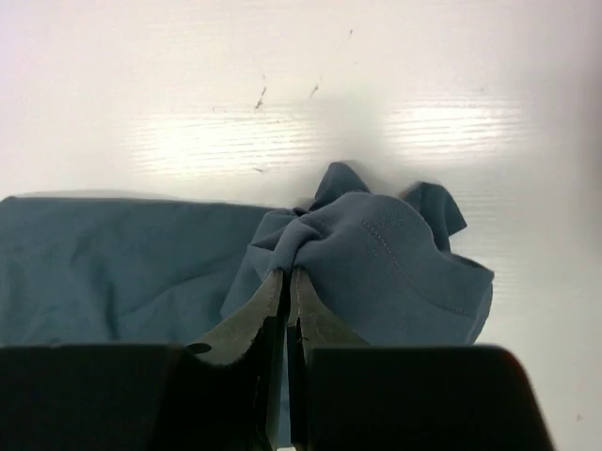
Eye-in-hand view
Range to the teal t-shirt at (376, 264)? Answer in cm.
About 16.9 cm.
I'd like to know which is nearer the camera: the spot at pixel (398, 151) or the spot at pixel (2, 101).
The spot at pixel (398, 151).
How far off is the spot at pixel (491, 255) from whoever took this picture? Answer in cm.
About 28.4 cm.
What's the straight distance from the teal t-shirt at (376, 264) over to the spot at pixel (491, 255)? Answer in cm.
About 16.1 cm.
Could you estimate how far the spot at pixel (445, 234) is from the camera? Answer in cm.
About 26.9 cm.
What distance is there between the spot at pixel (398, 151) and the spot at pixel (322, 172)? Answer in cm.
About 5.9 cm.
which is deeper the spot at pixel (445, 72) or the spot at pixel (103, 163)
The spot at pixel (103, 163).
